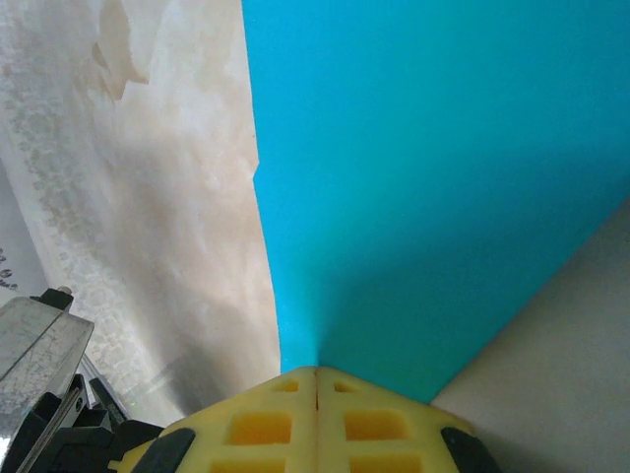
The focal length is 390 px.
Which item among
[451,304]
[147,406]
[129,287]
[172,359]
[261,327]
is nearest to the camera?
[451,304]

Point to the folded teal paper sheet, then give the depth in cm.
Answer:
[422,178], 5.8 cm

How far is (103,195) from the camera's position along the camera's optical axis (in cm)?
18.8

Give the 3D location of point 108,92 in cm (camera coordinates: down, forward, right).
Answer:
(-5.4, 13.9, -7.5)

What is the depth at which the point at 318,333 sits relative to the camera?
0.087 m

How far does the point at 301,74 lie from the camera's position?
0.067m

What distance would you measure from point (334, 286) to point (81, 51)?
142mm

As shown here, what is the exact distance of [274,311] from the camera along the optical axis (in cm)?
10.1

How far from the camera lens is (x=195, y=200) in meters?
0.114

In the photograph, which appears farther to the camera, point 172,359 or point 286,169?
point 172,359

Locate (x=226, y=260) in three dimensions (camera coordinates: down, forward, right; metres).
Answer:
(0.006, 0.111, -0.025)

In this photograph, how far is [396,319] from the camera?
7.0 centimetres

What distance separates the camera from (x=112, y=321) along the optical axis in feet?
0.912

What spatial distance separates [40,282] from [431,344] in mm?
710

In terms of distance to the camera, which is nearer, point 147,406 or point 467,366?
point 467,366

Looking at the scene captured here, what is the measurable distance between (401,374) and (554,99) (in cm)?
5.3

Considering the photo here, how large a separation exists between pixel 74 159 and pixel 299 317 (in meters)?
0.184

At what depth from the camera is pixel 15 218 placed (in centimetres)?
57.8
